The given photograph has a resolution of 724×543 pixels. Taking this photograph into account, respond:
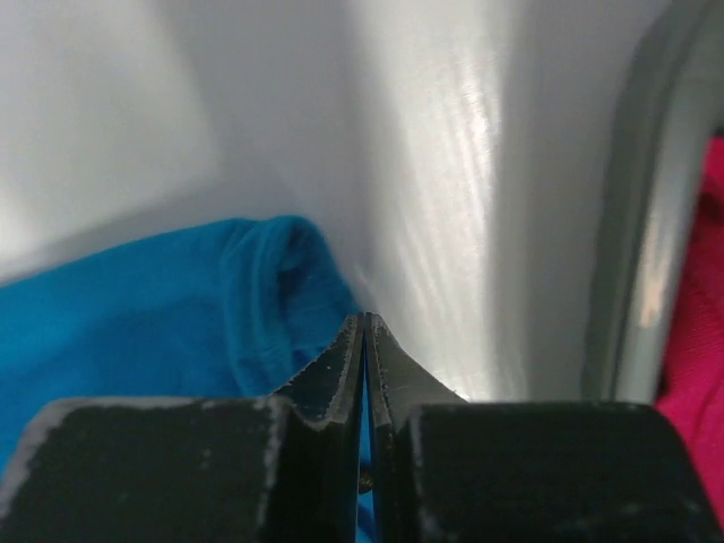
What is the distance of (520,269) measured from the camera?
155 mm

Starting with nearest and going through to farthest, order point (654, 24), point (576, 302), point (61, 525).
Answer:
point (61, 525) < point (654, 24) < point (576, 302)

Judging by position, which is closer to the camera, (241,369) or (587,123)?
(587,123)

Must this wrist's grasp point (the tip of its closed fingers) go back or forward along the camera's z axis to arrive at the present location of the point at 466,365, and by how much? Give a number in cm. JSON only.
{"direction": "forward", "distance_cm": 2.4}

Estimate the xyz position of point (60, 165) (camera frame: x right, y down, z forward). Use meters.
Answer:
(-0.106, -0.037, 0.151)

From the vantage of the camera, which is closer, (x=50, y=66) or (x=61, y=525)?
(x=61, y=525)

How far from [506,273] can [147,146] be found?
5.10 inches

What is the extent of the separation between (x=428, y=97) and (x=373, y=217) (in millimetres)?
42

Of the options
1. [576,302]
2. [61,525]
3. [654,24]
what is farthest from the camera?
[576,302]

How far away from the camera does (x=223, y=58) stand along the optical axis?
133 millimetres

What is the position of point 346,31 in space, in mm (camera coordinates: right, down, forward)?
(-6, -71, 128)

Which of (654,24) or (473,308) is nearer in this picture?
(654,24)

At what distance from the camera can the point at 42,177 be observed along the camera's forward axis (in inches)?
6.02

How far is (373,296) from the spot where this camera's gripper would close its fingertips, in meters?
0.016

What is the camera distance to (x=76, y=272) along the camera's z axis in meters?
0.163

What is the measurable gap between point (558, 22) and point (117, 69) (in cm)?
13.3

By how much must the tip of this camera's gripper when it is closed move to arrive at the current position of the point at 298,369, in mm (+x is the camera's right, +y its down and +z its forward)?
(-25, 19, 16)

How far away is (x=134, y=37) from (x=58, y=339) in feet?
0.381

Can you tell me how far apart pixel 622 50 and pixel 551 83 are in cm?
2.1

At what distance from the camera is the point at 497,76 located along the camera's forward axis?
5.15 inches

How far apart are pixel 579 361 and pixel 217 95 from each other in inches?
6.28

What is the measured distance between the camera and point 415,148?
5.55 inches

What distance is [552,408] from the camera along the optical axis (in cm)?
3.4

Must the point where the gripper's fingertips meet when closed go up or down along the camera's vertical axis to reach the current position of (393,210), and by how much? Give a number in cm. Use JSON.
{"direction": "up", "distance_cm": 3.8}

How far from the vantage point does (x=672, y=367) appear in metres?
0.110

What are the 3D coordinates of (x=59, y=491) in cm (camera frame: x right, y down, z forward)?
(-2.1, 1.5, 3.1)

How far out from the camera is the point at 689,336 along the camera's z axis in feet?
0.351
